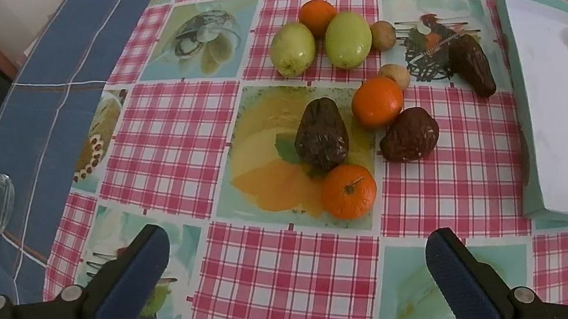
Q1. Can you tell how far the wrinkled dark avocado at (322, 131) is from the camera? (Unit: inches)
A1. ~8.3 in

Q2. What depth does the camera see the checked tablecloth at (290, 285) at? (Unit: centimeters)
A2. ~19.3 cm

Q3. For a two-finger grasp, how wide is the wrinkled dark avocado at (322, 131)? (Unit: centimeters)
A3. ~3.8 cm

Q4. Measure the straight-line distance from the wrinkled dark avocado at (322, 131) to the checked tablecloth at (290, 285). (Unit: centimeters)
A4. ~10.8 cm

